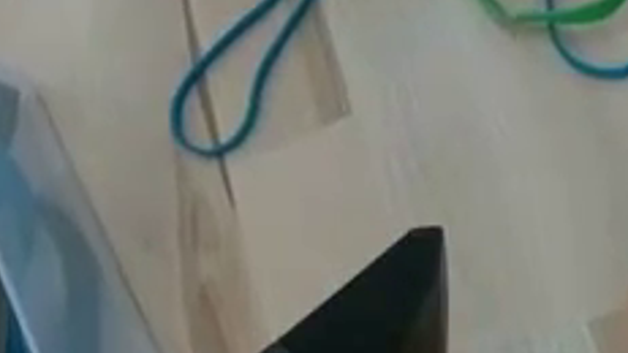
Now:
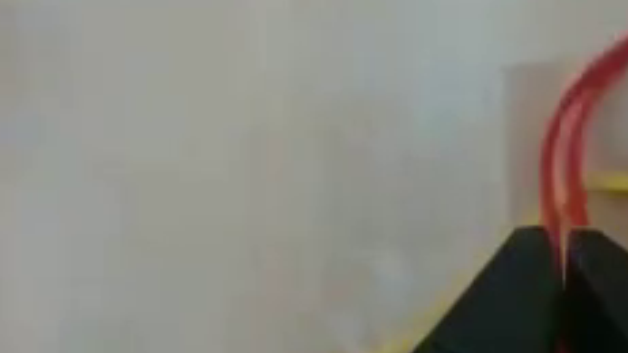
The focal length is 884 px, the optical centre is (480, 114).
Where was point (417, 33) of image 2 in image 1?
[528, 317]
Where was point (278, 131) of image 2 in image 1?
out of view
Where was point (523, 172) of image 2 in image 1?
out of view
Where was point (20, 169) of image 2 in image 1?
out of view
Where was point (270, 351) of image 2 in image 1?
out of view
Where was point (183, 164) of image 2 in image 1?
out of view
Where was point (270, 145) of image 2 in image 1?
out of view
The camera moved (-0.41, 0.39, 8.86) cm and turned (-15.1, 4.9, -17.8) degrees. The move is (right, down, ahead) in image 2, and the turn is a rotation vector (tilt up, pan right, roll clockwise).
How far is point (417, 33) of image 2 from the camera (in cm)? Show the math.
Same point in image 1: (528, 317)
Lens distortion: small
With the camera's turn undone = (528, 317) rotated by (15.1, -4.9, 17.8) degrees = (426, 77)
Shift in y = 77 - 33 = 44 px
Pixels from centre = 77 - 114 = -37 px
Depth = (focal length * move down - pixels from centre * move ahead) / shift = (884 * 0.39 - (-37) * 8.86) / 44 = (344.76 - (-327.82)) / 44 = 672.58 / 44 = 15.3 cm
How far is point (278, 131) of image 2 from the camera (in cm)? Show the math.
Same point in image 1: out of view, so can't triangulate
Estimated depth: about 14.8 cm
